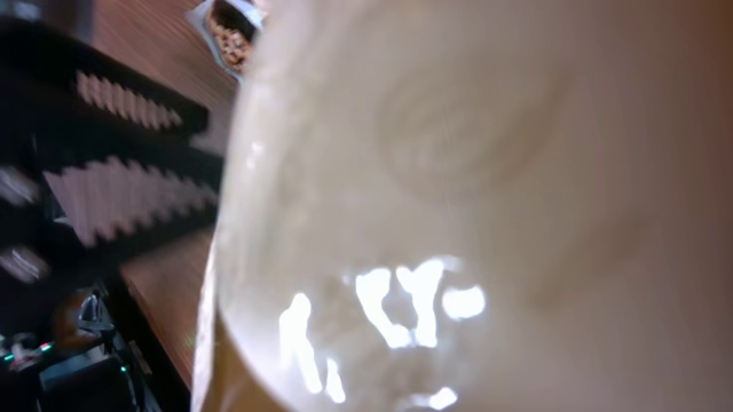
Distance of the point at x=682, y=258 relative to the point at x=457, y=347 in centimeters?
roughly 7.0cm

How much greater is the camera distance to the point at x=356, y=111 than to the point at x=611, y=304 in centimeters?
roughly 4.8cm

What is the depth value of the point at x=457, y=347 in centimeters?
roughly 12.8cm

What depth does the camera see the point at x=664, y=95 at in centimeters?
roughly 9.4cm

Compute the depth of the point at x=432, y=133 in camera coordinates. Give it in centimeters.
roughly 13.8cm

